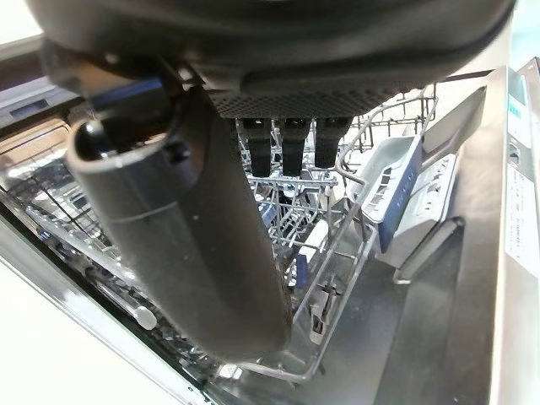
### what depth is the spot at (93, 187) at
approx. 51 millimetres

### How far off is the spot at (81, 355) from whoever took this picture?
approx. 286 millimetres

### Which sits in front relative to the camera, the spot at (215, 349) or the spot at (83, 289)?
the spot at (215, 349)

### Is the spot at (24, 315) nearer the camera than the spot at (398, 21), or is it the reverse?
the spot at (398, 21)

### Is the spot at (318, 149) more than 290 millimetres from where the picture was taken?
nope

### If you measured straight from the spot at (24, 315) to the spot at (83, 289) with a ruler, what would you get?
approx. 57 millimetres

